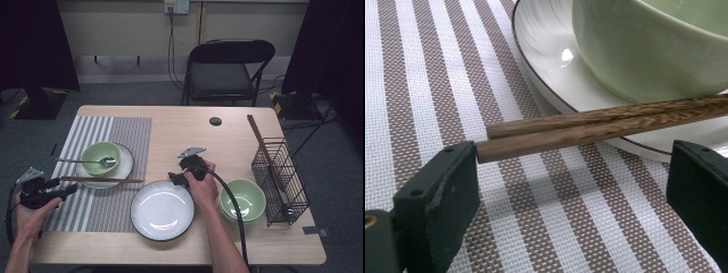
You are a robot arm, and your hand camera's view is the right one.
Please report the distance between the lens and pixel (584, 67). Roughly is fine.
It's about 191 millimetres away.

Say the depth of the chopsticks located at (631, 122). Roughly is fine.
About 109 millimetres.

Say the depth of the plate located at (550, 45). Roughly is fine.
Around 193 millimetres.

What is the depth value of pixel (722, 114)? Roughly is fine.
Approximately 145 millimetres.

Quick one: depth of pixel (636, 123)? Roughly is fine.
The camera is 112 millimetres from pixel (636, 123).

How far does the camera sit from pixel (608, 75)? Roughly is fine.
Pixel (608, 75) sits about 151 millimetres away.

